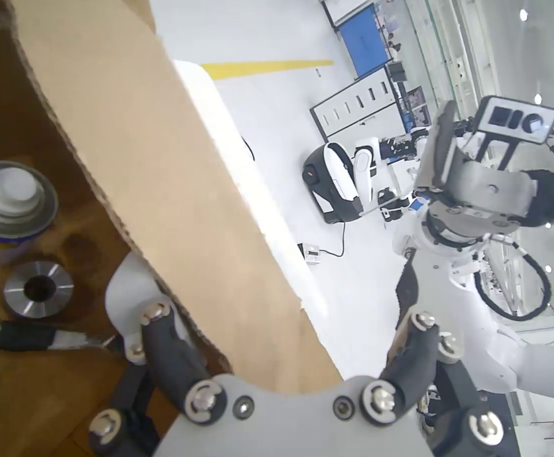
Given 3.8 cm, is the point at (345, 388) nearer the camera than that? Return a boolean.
false
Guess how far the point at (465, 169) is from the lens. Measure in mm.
181 mm
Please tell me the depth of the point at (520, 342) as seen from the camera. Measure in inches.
13.4 in
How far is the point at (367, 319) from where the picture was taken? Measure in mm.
2324 mm
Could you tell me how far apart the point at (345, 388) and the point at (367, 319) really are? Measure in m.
2.594 m
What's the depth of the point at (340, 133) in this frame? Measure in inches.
101.9 in
